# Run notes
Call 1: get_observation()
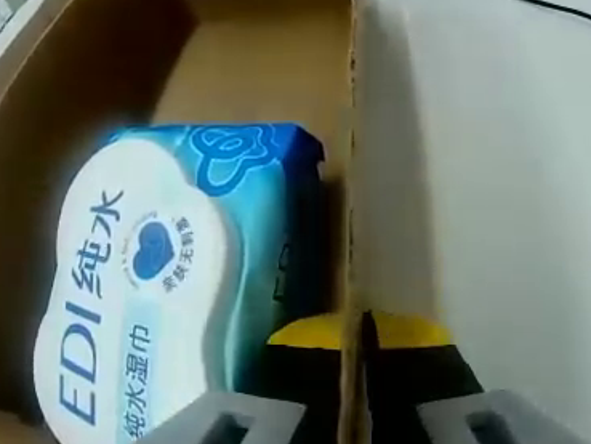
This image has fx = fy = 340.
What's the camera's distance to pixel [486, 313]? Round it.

12 centimetres

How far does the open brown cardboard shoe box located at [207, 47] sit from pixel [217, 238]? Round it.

18 centimetres

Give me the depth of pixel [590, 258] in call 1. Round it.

11 centimetres

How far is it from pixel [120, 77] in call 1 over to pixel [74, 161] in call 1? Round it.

6 centimetres

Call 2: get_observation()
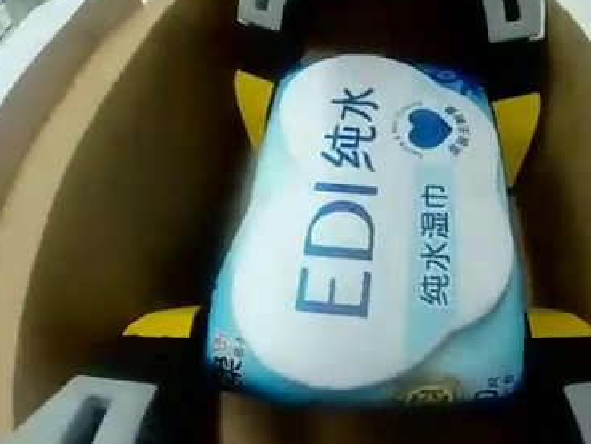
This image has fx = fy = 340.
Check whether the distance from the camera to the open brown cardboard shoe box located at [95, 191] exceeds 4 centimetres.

yep

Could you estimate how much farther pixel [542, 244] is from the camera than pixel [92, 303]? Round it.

3 centimetres

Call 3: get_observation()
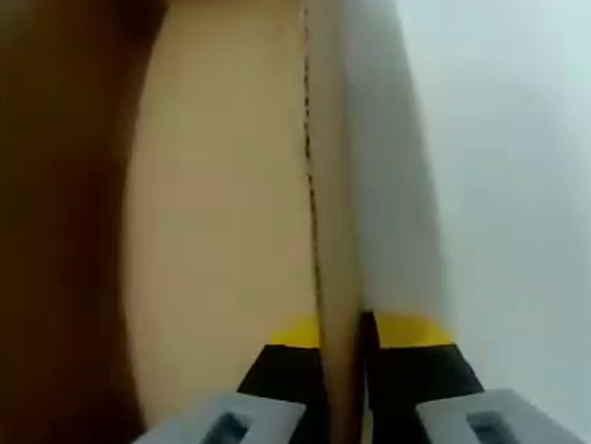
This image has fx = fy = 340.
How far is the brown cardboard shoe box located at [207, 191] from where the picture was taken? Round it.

15 centimetres

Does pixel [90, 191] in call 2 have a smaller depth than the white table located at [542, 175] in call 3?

yep

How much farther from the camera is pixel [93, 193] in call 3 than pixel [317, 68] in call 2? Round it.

6 centimetres

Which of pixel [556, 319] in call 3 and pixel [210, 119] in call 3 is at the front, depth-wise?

pixel [556, 319] in call 3

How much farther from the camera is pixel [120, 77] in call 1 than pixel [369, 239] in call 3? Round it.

4 centimetres

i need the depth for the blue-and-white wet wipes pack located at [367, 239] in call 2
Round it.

8 centimetres

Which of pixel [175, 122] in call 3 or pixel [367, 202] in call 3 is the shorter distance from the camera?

pixel [367, 202] in call 3

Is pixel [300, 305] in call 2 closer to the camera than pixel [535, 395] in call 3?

yep

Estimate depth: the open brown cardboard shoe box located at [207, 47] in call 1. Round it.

21 centimetres

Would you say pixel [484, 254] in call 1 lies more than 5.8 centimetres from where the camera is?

yep

